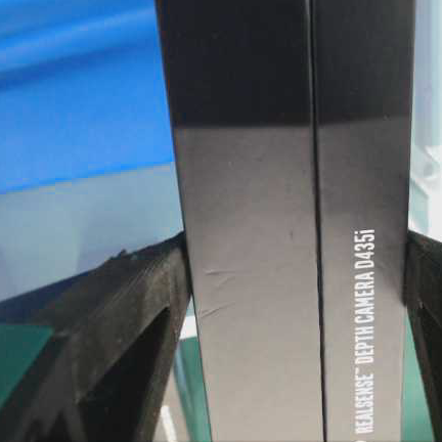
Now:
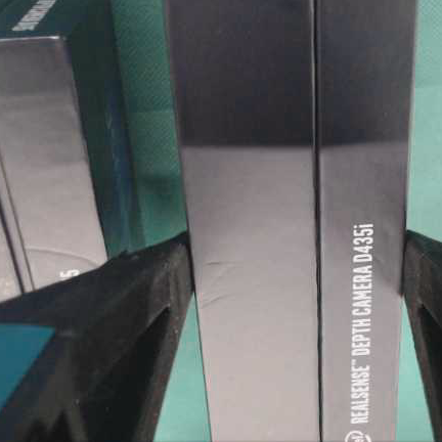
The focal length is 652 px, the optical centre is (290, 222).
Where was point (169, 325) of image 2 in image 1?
on the gripper
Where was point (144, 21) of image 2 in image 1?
hidden
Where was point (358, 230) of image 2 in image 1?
moved
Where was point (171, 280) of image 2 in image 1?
on the gripper
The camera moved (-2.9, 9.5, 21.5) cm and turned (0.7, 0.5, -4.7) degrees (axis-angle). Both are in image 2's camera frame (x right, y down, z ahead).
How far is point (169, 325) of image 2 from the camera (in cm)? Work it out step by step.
Same point in image 1: it moves with the camera, so can't triangulate
Depth by eye ≈ 14.6 cm
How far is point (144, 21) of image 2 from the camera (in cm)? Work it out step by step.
Same point in image 1: hidden, so can't triangulate
Depth by eye ≈ 23.1 cm
